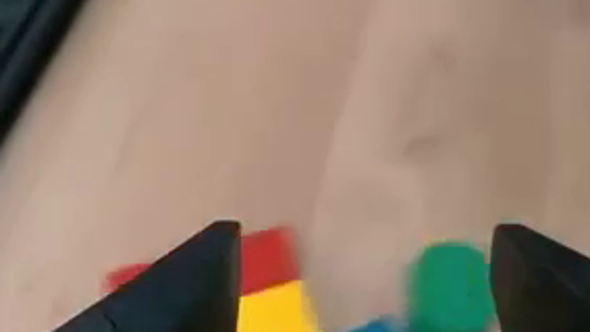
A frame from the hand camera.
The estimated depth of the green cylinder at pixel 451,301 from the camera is 20.4 cm.
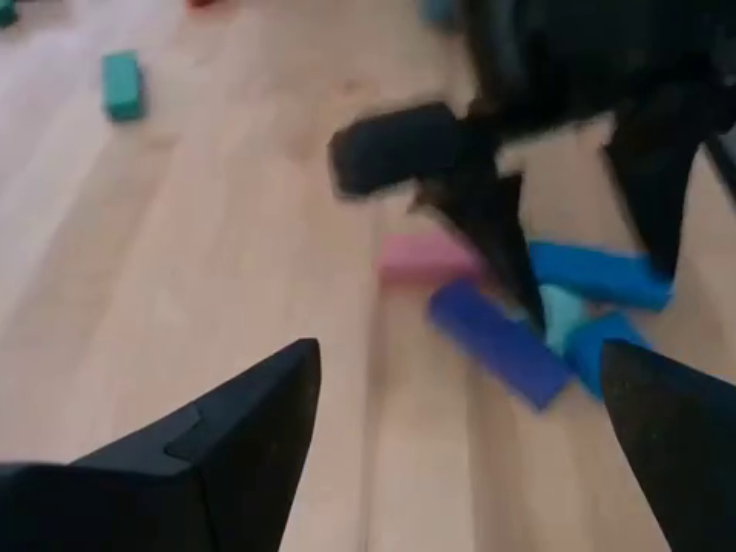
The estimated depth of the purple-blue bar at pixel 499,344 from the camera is 23.6 cm.
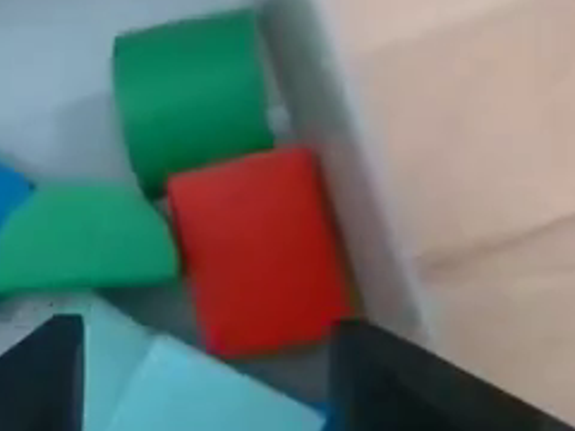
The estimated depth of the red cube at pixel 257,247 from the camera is 15.1 cm.
